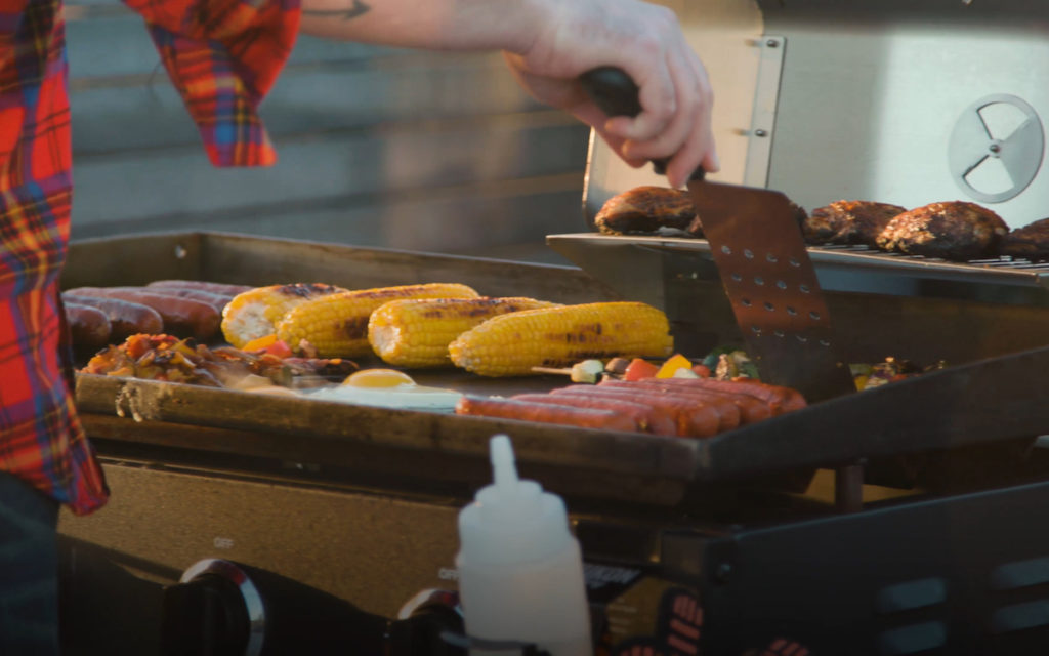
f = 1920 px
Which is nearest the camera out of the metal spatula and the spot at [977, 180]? The nearer to the camera, of the metal spatula and the spot at [977, 180], is the metal spatula.
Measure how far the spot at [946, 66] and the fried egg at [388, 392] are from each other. The segment joining the spot at [946, 66] and the fried egg at [388, 392] has a length of 1.9 ft.
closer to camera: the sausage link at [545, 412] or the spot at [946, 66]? Between the sausage link at [545, 412] and the spot at [946, 66], the one that comes first in depth is the sausage link at [545, 412].
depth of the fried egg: As far as I can tell, the fried egg is 5.1 ft from the camera.
